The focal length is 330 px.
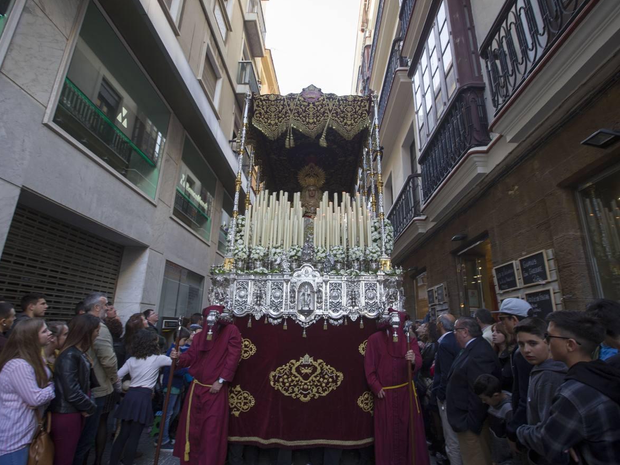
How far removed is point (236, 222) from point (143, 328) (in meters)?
1.91

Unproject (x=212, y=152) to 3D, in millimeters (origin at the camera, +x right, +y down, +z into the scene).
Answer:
(-3366, -2745, 11469)

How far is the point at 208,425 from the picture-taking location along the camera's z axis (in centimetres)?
385

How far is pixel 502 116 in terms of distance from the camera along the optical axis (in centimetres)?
435

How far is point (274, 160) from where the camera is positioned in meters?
7.56

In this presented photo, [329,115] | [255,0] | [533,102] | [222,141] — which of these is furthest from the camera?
[255,0]

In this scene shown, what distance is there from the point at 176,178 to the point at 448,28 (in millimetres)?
7601

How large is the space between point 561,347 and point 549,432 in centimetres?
51

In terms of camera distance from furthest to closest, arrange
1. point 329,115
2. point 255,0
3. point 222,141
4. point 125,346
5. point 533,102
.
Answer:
point 255,0
point 222,141
point 329,115
point 125,346
point 533,102

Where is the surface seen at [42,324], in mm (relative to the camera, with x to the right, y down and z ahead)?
(-2345, 806, 2957)

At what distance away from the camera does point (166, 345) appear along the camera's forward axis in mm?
9187

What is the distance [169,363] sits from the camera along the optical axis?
4.39 metres

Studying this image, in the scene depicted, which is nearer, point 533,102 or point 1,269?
point 533,102

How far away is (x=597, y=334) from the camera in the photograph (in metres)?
1.99

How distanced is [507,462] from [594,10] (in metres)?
4.26

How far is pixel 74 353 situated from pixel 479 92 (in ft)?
22.1

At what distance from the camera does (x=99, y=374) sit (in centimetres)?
393

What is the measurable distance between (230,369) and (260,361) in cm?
46

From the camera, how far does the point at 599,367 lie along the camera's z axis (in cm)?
179

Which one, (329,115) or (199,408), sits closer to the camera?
(199,408)

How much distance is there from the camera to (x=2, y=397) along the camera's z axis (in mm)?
2712

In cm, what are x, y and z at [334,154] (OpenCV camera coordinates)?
(56, -175, 735)

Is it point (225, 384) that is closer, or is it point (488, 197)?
point (225, 384)
